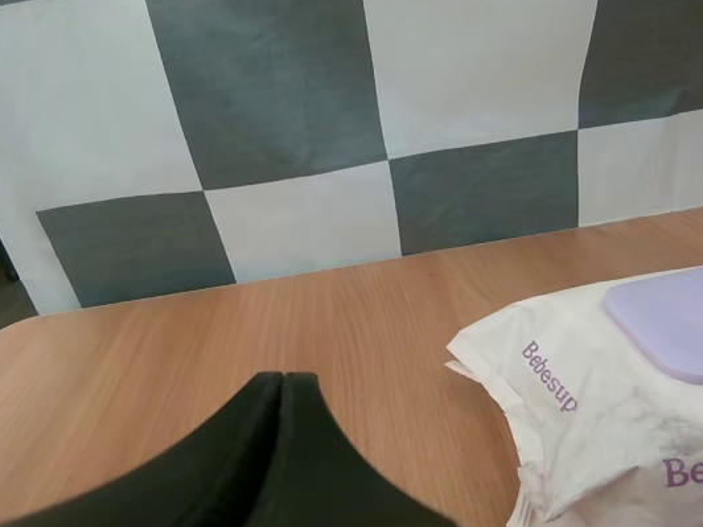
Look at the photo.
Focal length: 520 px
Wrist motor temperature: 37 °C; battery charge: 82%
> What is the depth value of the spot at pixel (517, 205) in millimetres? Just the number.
432
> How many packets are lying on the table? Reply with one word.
One
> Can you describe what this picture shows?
A white Bebesup packet with a pale purple lid lies at the right of a wood-grain tabletop, with a grey and white checkered backdrop behind it and a dark gripper in the foreground.
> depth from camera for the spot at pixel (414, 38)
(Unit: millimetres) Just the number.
360
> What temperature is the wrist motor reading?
37 °C
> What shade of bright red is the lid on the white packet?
The lid isn't red; it is pale purple.
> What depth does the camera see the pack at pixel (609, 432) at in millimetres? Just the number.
180
